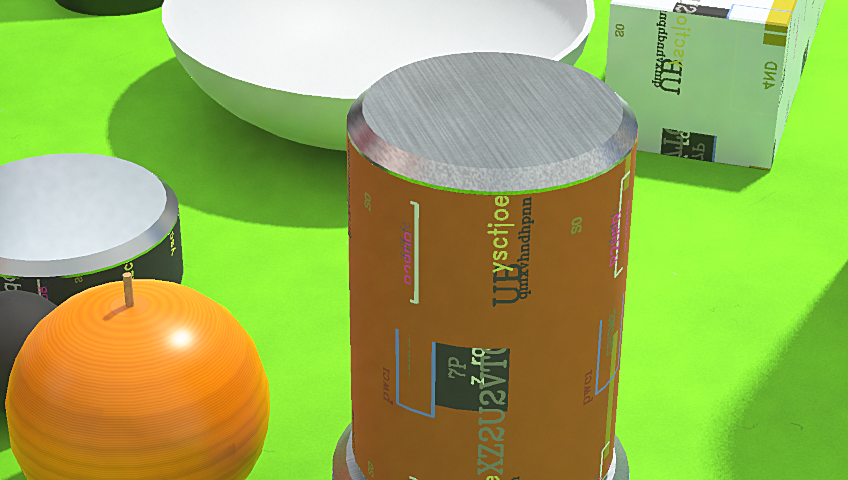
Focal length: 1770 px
Estimate the distance that separates the can at (487,269) and the point at (604,219).
A: 137 millimetres
B: 84 millimetres
C: 52 millimetres
D: 32 millimetres
D

Estimate the distance that separates the point at (763,8) and the bowl at (348,49).
A: 99 millimetres
B: 408 millimetres
C: 201 millimetres
C

Estimate the distance that separates the point at (367,157) and the point at (54,215).
A: 720 millimetres
B: 397 millimetres
C: 219 millimetres
C

Estimate the distance that separates the point at (49,133) and the point at (797,72).
A: 73 millimetres
B: 155 millimetres
C: 325 millimetres
D: 683 millimetres
C

Which has the lower depth value, the bowl at (348,49) or the can at (487,269)?
A: the can
B: the bowl
A

Depth estimate for the point at (49,133), please.
A: 228 millimetres
B: 413 millimetres
C: 748 millimetres
D: 126 millimetres
C

Answer this for the image: the point at (797,72) closer to the camera than the point at (54,215)?
A: Yes
B: No
B

Which would the camera see as farther away: the point at (218,125) or the point at (367,157)?
A: the point at (367,157)
B: the point at (218,125)
B

